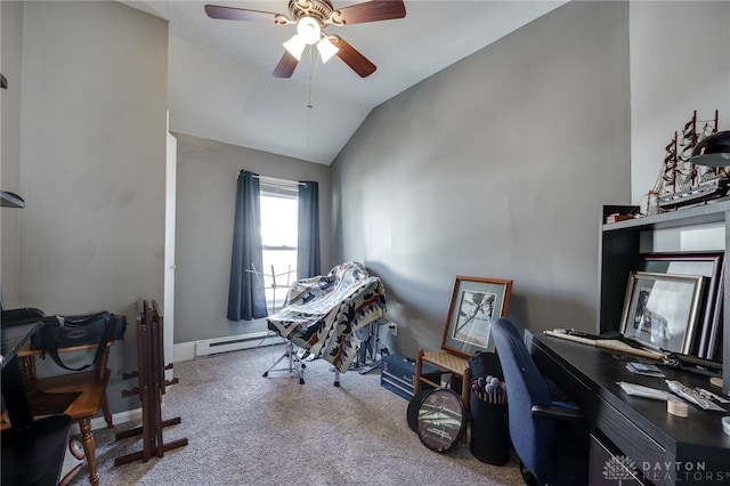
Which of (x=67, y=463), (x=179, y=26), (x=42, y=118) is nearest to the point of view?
(x=67, y=463)

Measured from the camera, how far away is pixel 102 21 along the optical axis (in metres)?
2.13

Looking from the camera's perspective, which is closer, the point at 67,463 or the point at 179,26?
the point at 67,463

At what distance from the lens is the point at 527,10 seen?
206 cm

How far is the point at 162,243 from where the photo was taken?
2365mm

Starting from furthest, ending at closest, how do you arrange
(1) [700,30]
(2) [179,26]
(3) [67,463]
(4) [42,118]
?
(2) [179,26] > (4) [42,118] > (3) [67,463] > (1) [700,30]

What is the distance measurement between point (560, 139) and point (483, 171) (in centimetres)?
59

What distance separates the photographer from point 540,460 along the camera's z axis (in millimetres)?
1163

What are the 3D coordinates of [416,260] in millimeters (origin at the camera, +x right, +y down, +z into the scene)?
(527, 179, 3070)

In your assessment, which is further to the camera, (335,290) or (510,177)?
(335,290)

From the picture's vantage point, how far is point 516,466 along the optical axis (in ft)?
5.79

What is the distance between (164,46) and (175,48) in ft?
0.85

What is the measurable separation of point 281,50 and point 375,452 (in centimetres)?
315

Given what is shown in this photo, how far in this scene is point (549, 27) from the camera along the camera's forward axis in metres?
2.05

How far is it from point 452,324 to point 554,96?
180 cm

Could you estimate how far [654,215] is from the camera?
49.7 inches

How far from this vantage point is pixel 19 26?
1869mm

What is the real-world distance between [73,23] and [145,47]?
39 cm

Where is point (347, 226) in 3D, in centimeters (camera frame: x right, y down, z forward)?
(-24, -23, 415)

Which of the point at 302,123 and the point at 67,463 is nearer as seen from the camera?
the point at 67,463

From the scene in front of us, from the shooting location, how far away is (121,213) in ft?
7.24

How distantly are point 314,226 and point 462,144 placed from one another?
236 cm

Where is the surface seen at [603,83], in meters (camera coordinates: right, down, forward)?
(1.41, -0.94, 1.79)
